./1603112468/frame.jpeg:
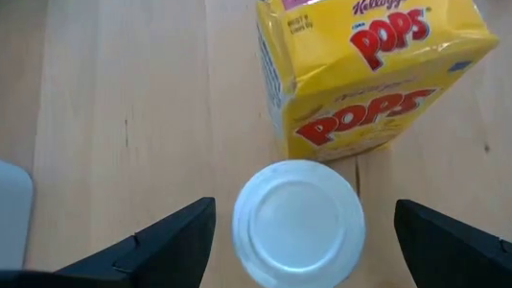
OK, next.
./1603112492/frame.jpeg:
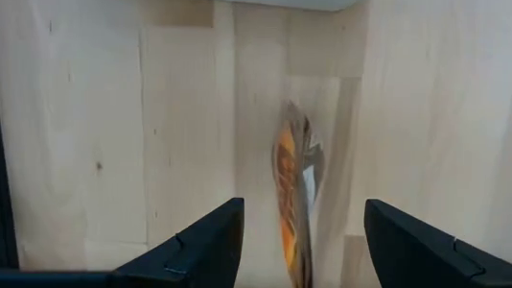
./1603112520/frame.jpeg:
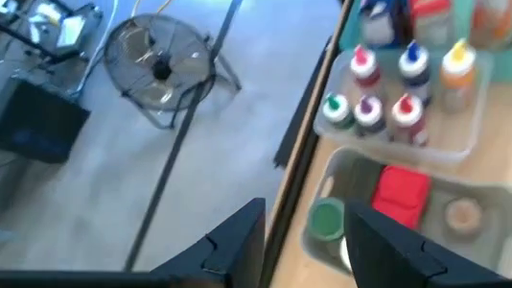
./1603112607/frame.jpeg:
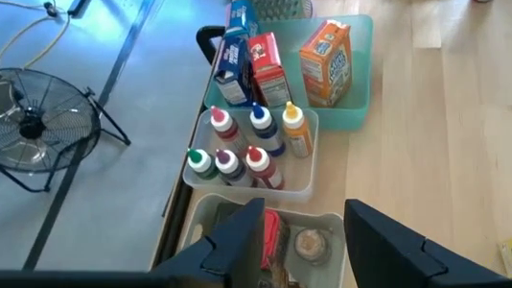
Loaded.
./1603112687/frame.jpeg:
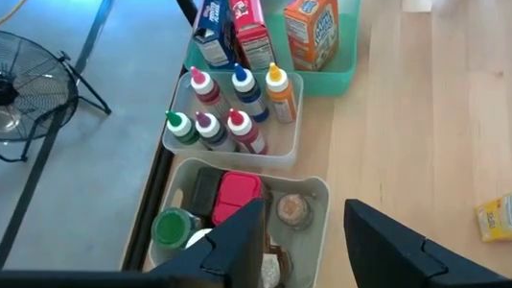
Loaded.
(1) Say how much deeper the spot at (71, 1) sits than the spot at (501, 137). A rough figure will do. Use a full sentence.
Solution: The spot at (71, 1) sits deeper in the scene than the spot at (501, 137), by 181 cm.
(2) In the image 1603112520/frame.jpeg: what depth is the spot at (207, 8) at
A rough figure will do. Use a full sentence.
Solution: The camera's distance to the spot at (207, 8) comes out to 231 cm.
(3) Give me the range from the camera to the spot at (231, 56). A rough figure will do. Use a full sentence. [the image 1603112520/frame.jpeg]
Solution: The distance from the camera to the spot at (231, 56) is 195 cm.
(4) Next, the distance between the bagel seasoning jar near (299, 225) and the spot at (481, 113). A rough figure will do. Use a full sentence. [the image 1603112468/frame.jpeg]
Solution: The distance of the bagel seasoning jar near (299, 225) from the spot at (481, 113) is about 18 cm.
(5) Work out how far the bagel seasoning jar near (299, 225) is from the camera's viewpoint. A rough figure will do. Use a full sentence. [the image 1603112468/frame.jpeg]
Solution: Relative to the camera, the bagel seasoning jar near (299, 225) sits at a depth of 10 cm.
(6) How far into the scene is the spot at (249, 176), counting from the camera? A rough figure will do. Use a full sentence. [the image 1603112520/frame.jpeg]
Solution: The spot at (249, 176) has a depth from the camera of 154 cm.
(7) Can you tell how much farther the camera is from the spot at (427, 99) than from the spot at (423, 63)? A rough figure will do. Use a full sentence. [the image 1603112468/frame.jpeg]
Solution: Relative to the spot at (423, 63), the spot at (427, 99) is further back by 4 cm.
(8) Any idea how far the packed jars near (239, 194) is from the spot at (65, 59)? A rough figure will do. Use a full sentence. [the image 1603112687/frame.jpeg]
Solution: The segment joining the packed jars near (239, 194) and the spot at (65, 59) has a length of 150 cm.
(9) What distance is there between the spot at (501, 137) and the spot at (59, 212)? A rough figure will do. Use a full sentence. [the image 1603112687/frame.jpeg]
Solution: Going straight from the spot at (501, 137) to the spot at (59, 212) covers 173 cm.
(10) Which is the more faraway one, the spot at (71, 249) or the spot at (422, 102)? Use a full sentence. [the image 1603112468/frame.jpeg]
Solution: Of the spot at (71, 249) and the spot at (422, 102), the one with the larger depth is the spot at (71, 249).
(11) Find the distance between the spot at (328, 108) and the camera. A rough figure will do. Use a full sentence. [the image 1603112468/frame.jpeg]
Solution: The spot at (328, 108) appears at a camera distance of 12 cm.
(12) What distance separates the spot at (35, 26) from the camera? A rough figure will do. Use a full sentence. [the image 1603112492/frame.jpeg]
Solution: The spot at (35, 26) has a depth from the camera of 21 cm.
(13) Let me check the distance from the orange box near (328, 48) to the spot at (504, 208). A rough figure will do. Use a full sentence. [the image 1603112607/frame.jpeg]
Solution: The Euclidean distance from the orange box near (328, 48) to the spot at (504, 208) measures 31 cm.
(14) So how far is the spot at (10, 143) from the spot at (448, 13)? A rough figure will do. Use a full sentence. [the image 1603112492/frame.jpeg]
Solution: The spot at (10, 143) and the spot at (448, 13) are 29 cm apart.
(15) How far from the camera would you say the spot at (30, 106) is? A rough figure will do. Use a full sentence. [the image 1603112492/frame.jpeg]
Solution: The estimated depth of the spot at (30, 106) from the camera is 21 cm.
